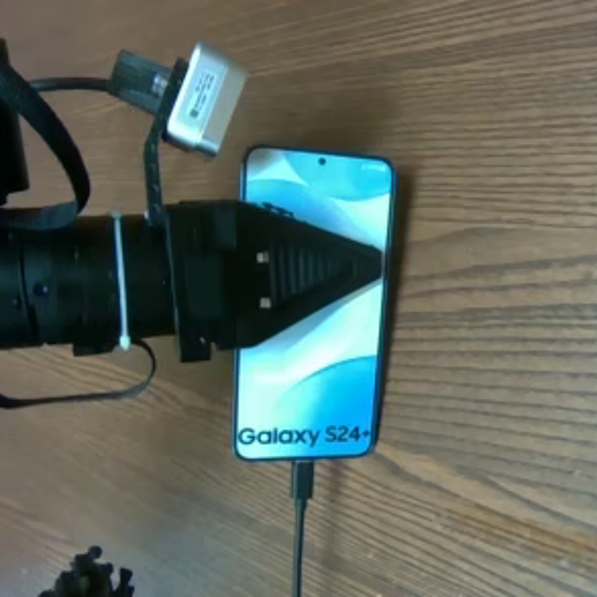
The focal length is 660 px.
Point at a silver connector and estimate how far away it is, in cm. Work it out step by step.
Location: (216, 74)
Endpoints: (187, 149), (223, 56)
Size in the image = sqrt((223 - 187)^2 + (149 - 56)^2) = 100 px
Actual size ≈ 4.1 cm
Distance = focal length * actual size / size in the image = 660 * 4.1 / 100 = 27.1 cm
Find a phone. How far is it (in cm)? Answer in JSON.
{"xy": [306, 406], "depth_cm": 34.2}
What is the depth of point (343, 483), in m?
0.383
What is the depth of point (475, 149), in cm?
32.7
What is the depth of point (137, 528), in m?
0.515
